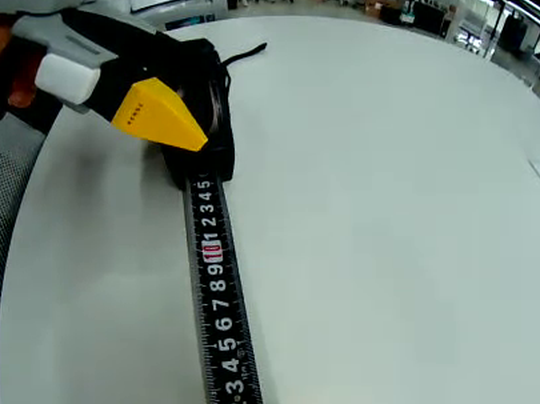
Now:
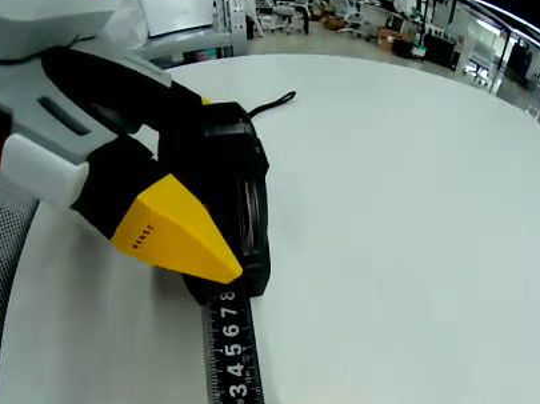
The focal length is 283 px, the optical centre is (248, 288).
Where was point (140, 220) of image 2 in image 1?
[134, 100]
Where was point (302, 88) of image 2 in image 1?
[279, 42]
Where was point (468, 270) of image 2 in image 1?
[422, 168]
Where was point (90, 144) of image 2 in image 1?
[101, 59]
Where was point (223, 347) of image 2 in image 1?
[197, 207]
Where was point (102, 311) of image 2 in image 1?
[98, 209]
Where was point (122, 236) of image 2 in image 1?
[120, 116]
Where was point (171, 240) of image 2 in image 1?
[155, 115]
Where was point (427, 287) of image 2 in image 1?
[380, 176]
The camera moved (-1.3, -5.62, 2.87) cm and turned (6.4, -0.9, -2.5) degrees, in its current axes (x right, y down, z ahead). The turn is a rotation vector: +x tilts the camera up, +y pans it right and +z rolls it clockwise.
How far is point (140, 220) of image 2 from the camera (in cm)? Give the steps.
Same point in image 1: (134, 100)
Lens distortion: too large to triangulate
Depth by eye ≈ 8.6 cm
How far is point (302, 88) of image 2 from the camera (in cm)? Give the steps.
Same point in image 1: (279, 42)
Lens distortion: too large to triangulate
Depth by eye ≈ 28.5 cm
